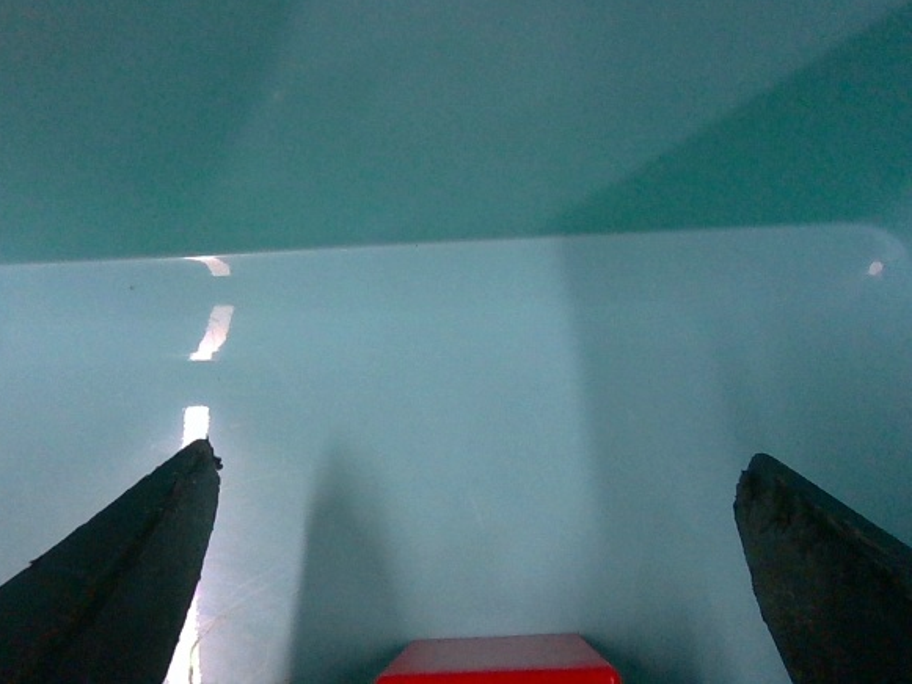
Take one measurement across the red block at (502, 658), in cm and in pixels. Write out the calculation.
Real size ≈ 3.1 cm
Edge pixels: (394, 658), (606, 658)
Size in pixels = 606 - 394 = 212 px
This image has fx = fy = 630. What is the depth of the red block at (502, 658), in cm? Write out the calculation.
Depth = focal length × real size / size in pixels = 630 × 3.1 / 212 = 9.2 cm
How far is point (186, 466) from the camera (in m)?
0.089
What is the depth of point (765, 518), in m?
0.093
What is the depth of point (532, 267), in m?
0.135
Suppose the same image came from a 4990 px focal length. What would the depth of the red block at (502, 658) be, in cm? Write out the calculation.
Depth = focal length × real size / size in pixels = 4990 × 3.1 / 212 = 73.0 cm
